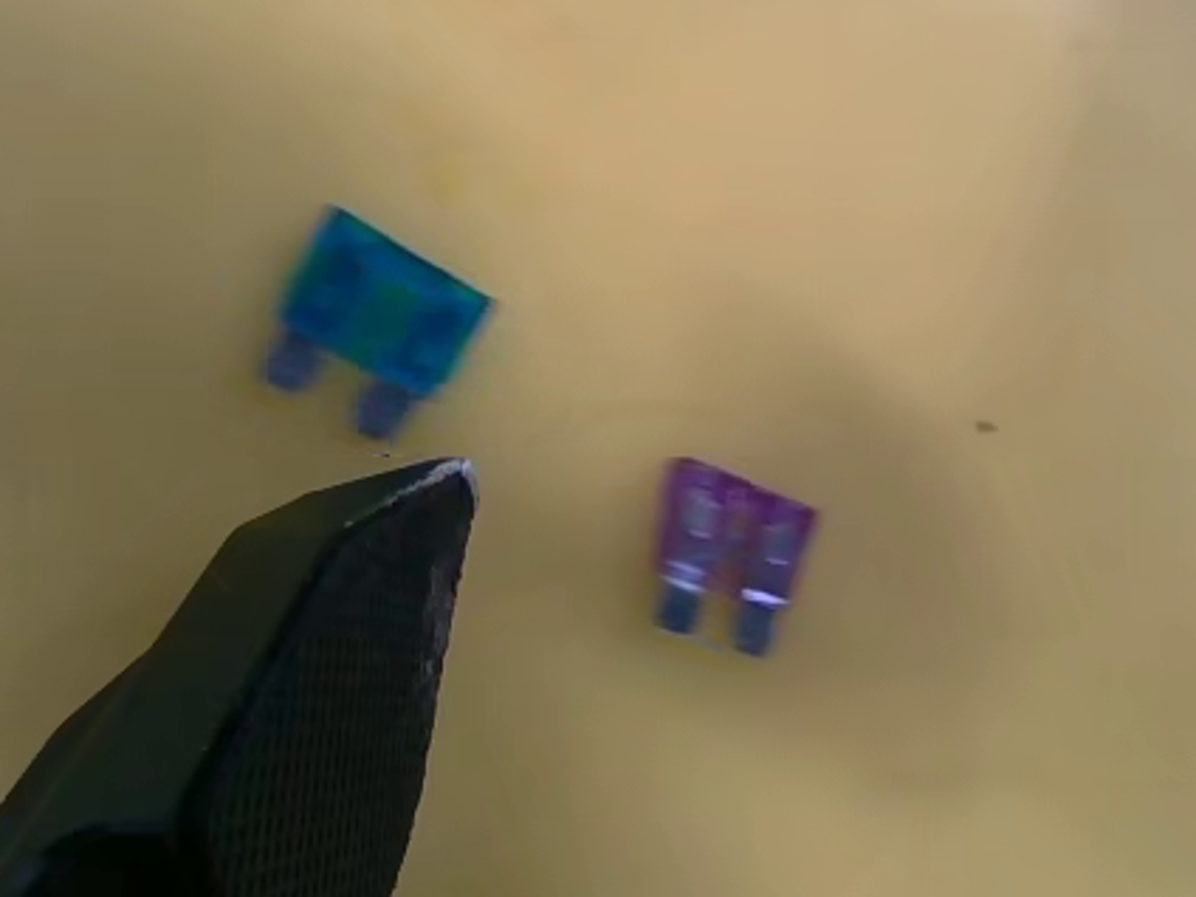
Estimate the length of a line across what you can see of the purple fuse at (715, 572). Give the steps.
Actual size ≈ 1.8 cm
Edge pixels: (694, 632), (749, 480)
Apparent size = √((749 − 694)² + (632 − 480)²) = 162 px
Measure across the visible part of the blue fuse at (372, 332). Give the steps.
Actual size ≈ 1.8 cm
Edge pixels: (285, 285), (453, 377)
Apparent size = √((453 − 285)² + (377 − 285)²) = 192 px
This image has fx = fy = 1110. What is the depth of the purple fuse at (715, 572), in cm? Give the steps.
Depth = focal length × actual size / apparent size = 1110 × 1.8 / 162 = 12.3 cm
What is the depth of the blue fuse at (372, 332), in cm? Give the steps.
Depth = focal length × actual size / apparent size = 1110 × 1.8 / 192 = 10.4 cm
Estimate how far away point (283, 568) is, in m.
0.070
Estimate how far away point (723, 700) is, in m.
0.117
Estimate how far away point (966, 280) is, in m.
0.158
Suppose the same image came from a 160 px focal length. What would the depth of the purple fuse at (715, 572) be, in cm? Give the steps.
Depth = focal length × actual size / apparent size = 160 × 1.8 / 162 = 1.8 cm
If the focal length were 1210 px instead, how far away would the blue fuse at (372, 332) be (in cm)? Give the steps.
Depth = focal length × actual size / apparent size = 1210 × 1.8 / 192 = 11.3 cm
